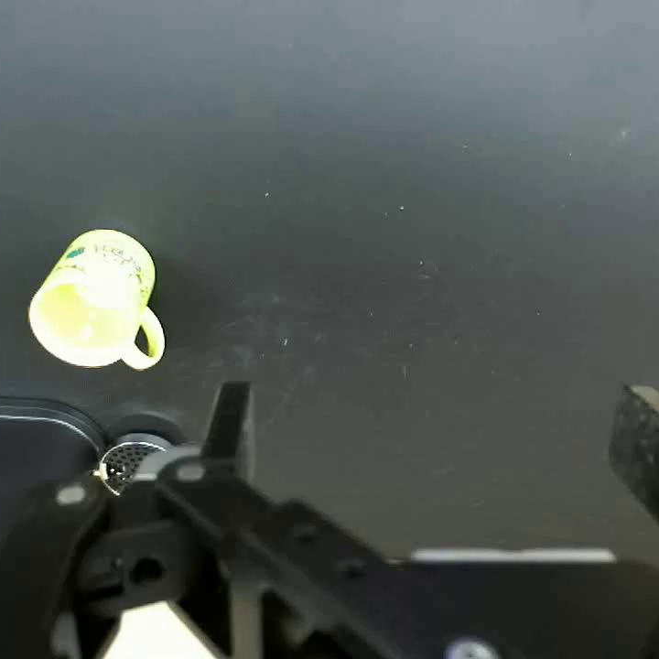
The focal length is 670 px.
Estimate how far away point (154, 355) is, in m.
0.616
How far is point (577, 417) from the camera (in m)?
0.747
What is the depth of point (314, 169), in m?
0.583
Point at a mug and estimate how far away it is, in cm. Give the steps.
Pixel: (91, 312)
Opposite edges: (96, 230), (96, 366)
Size in the image = 366 - 230 = 136 px
True size: about 12.3 cm
Distance from the camera = focal length * true size / size in the image = 670 * 12.3 / 136 = 60.6 cm
